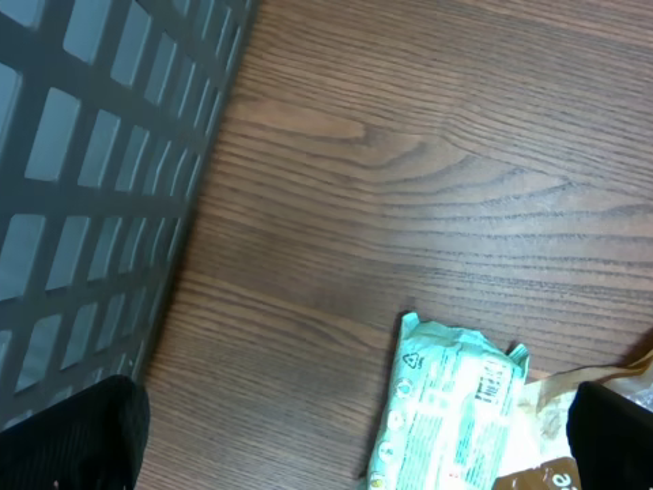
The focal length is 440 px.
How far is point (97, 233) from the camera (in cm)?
18.5
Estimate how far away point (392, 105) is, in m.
0.279
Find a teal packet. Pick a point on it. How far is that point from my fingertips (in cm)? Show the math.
Where the fingertips would meet: pixel (346, 402), depth: about 9.5 cm
Teal packet: pixel (456, 381), depth: about 25.7 cm
Forward = object depth - fingertip depth = 25.7 - 9.5 = 16.2 cm
Right of the fingertips: about 6.2 cm
Down from the fingertips: about 4.5 cm
Straight-line distance = sqrt(forward^2 + right^2 + down^2) = sqrt(16.2^2 + 6.2^2 + 4.5^2) = 17.9 cm
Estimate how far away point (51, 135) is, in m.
0.141
